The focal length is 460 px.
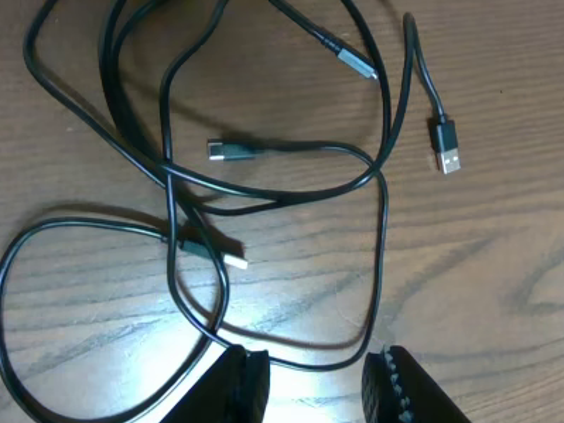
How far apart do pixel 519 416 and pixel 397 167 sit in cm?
18.5

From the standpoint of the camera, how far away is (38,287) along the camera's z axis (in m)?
0.22

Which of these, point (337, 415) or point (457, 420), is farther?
point (337, 415)

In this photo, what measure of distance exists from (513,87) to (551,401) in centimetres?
20.7

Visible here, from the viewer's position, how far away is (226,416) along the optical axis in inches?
2.85

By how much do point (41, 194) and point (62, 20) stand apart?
0.262 feet

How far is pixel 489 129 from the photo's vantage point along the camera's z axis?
265 mm

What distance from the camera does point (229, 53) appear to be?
9.09 inches

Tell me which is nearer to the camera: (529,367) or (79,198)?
(79,198)

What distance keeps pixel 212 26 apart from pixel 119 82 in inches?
2.06

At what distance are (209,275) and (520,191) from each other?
193 millimetres

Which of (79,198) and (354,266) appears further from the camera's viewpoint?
(354,266)

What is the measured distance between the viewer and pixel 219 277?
9.30 inches

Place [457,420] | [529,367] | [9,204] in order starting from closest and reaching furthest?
[457,420] → [9,204] → [529,367]

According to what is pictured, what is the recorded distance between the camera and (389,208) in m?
0.26

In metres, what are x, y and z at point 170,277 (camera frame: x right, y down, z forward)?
(-0.054, 0.033, 0.232)

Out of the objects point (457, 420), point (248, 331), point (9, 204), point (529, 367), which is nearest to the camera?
point (457, 420)

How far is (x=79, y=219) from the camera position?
22.2cm

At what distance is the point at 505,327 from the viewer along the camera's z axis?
0.915ft

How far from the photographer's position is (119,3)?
0.22 meters

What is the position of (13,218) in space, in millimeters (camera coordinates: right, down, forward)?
(-122, 3, 218)

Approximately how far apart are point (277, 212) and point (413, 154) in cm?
8.4

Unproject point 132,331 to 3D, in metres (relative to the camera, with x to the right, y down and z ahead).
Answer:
(-0.074, 0.059, 0.233)
